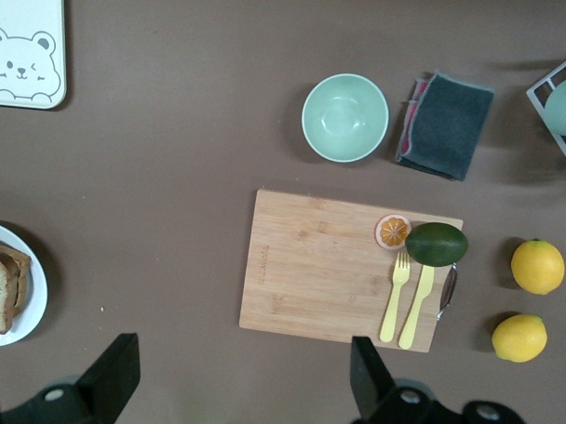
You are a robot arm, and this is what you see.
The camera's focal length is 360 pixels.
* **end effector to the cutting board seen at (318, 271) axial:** 411mm.
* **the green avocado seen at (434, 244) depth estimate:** 512mm.
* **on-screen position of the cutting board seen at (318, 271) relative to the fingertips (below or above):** Above.
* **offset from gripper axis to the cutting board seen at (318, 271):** Right by 90mm; down by 83mm.
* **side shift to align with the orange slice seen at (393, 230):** Right by 204mm.
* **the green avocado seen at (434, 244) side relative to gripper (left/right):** Right.
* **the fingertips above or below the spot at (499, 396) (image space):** Above.
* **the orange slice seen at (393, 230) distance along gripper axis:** 398mm.
